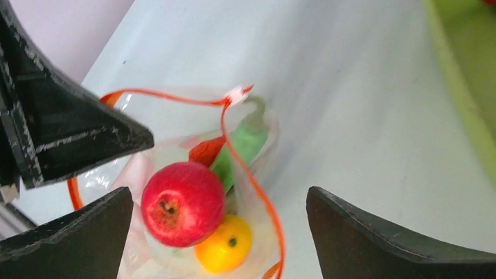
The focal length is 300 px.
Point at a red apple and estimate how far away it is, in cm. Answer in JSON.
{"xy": [183, 196], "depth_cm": 24.3}
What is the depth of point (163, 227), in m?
0.248
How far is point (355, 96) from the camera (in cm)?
43.3
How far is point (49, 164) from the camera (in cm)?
18.1
